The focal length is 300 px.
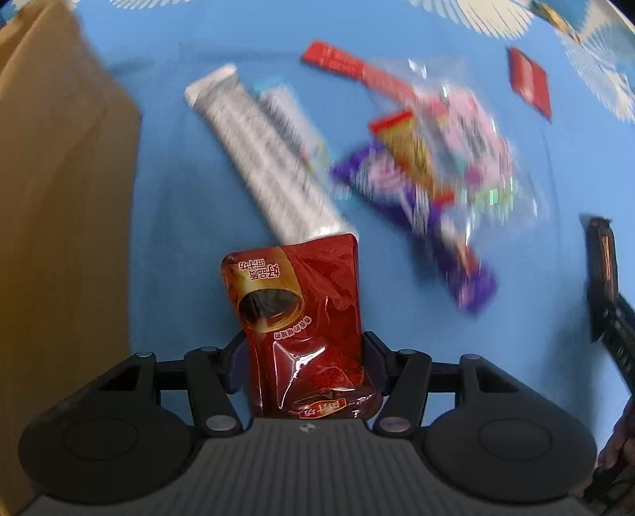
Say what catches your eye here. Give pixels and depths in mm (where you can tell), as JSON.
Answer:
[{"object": "orange-and-red wrapper", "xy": [408, 151], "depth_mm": 180}, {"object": "red pouch", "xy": [300, 313], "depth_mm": 130}, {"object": "blue tablecloth", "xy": [178, 198], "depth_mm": 175}, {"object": "red flat packet", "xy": [530, 81], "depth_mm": 203}, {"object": "brown cardboard box", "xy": [59, 198]}, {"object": "long silver packet", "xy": [261, 158], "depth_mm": 175}]

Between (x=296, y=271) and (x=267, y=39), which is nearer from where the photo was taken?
(x=296, y=271)

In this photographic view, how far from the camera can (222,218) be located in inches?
6.90

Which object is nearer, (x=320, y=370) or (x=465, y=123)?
(x=320, y=370)

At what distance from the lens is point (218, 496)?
1.47 inches

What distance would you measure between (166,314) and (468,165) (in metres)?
0.228

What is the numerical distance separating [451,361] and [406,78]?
215mm

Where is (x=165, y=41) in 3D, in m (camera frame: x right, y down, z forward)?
(-0.129, -0.200, 0.183)

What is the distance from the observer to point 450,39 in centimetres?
20.0

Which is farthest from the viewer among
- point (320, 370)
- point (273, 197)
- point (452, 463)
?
point (273, 197)

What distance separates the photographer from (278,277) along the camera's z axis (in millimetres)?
131

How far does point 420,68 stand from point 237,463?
27.3 centimetres

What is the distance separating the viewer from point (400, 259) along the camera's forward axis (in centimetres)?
17.9

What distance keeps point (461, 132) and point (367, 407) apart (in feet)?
0.656

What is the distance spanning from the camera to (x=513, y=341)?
0.592 feet

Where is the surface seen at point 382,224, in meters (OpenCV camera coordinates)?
(0.045, -0.025, 0.180)

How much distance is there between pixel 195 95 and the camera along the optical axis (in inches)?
7.08

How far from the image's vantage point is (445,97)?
19.2 centimetres
